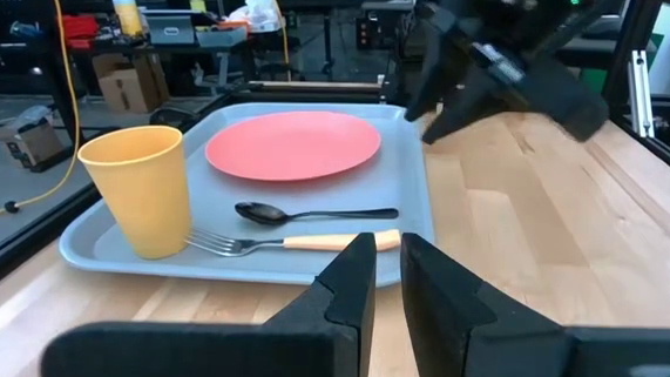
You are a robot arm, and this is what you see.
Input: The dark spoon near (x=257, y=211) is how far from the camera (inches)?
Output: Around 15.7 in.
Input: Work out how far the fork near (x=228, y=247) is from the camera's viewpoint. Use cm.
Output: Approximately 37.3 cm.
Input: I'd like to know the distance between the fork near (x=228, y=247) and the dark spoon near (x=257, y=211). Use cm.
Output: Roughly 4.8 cm.
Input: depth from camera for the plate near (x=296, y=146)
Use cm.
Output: I'd say 57.5 cm.
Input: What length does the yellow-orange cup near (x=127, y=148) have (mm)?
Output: Roughly 120 mm at its longest.
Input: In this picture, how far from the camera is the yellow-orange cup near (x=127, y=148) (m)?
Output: Approximately 0.349 m.
